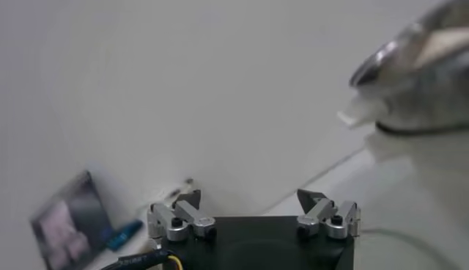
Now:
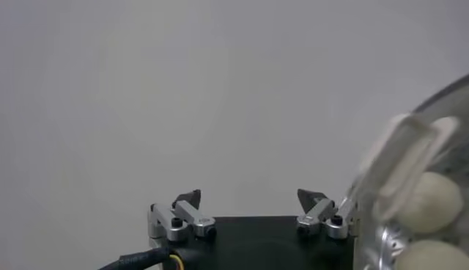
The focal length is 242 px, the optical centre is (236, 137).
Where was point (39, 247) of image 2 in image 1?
[91, 55]
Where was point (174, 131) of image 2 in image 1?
out of view
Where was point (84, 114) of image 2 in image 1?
out of view
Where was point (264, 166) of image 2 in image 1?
[306, 38]
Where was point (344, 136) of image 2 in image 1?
[393, 32]
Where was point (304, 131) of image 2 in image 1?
[357, 15]
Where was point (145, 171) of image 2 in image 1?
[196, 11]
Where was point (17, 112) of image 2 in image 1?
out of view
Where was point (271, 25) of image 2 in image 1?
out of view
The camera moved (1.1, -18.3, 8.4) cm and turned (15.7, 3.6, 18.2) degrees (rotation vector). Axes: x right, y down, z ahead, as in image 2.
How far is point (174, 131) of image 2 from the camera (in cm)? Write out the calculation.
In image 1: out of view, so can't triangulate
Estimated depth ≈ 60.0 cm
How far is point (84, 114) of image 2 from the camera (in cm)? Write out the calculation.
In image 1: out of view, so can't triangulate
Estimated depth ≈ 61.6 cm
